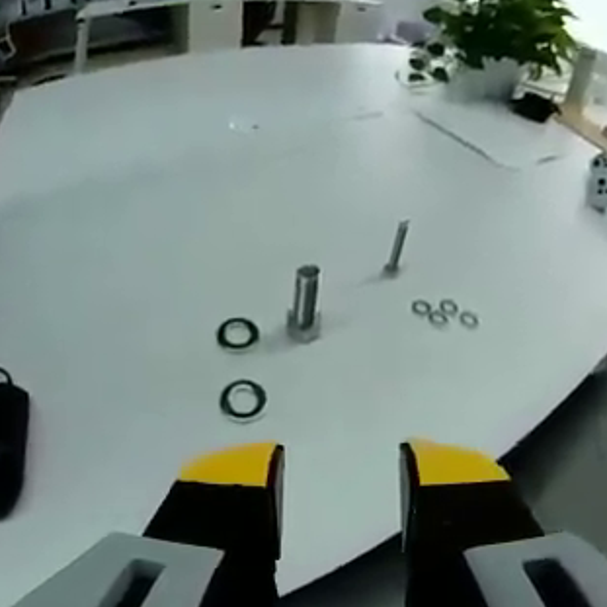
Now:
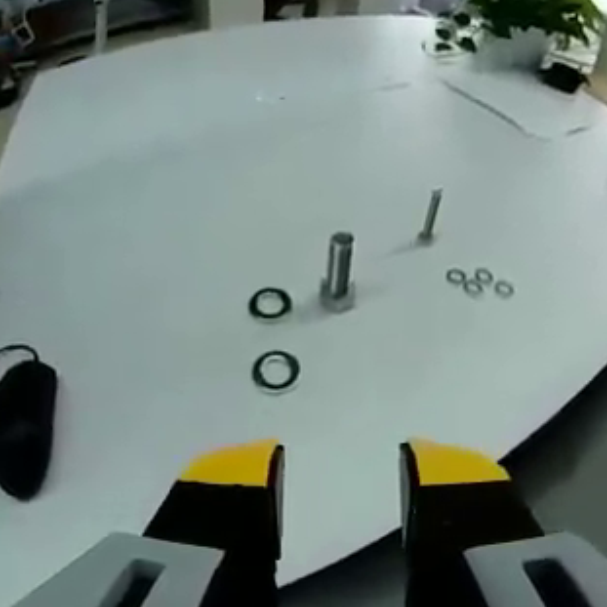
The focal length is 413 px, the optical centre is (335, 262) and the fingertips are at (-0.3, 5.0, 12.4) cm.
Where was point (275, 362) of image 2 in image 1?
[243, 391]
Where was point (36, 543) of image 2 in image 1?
[10, 563]
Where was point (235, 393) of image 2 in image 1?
[203, 420]
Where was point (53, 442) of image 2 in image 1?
[26, 463]
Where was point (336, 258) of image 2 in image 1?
[302, 290]
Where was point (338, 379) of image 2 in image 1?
[306, 408]
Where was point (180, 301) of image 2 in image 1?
[151, 328]
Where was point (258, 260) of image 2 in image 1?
[229, 288]
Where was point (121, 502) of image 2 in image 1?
[98, 523]
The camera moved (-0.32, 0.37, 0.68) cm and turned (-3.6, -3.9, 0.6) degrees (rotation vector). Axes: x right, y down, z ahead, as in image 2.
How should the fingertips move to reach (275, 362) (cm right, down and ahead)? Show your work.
Same point in image 1: (243, 391)
Lens distortion: small
Corrected for the turn = (243, 391) rotated by (3.6, 3.9, -0.6) degrees = (275, 362)
Shift in x = 275 - 275 = 0 px, too small to triangulate
Depth by eye ≈ 29.9 cm
Right of the camera ≈ -4.5 cm
Down from the camera ≈ 7.4 cm
From the fingertips = (right, down, depth) - fingertips = (-4.5, 7.4, 29.9) - (-0.3, 5.0, 12.4) = (-4.2, 2.4, 17.5) cm
Between the fingers? no
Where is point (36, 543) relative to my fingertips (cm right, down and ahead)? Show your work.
Same point in image 1: (10, 563)
Lens distortion: too large to triangulate
Depth by eye ≈ 17.3 cm
Right of the camera ≈ -20.3 cm
Down from the camera ≈ 19.1 cm
From the fingertips = (right, down, depth) - fingertips = (-20.3, 19.1, 17.3) - (-0.3, 5.0, 12.4) = (-20.0, 14.1, 4.9) cm
Between the fingers? no
